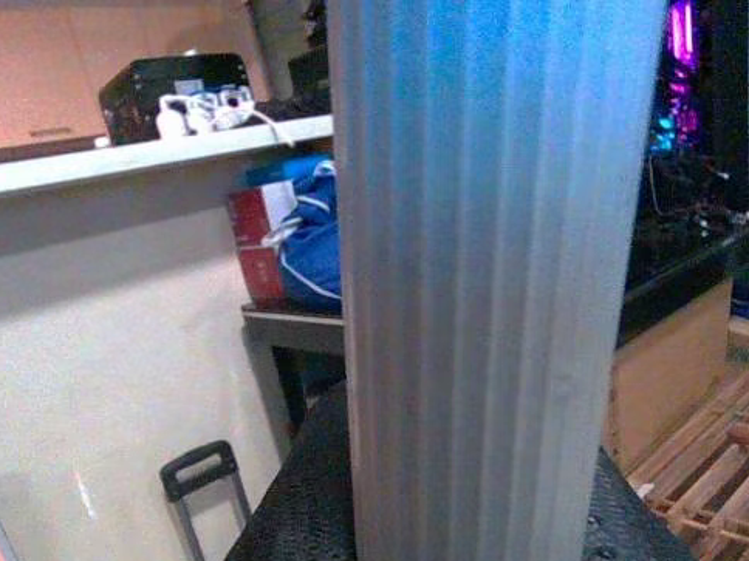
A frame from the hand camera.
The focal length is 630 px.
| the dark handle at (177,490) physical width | 7.5 cm |
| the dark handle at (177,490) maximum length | 14.1 cm |
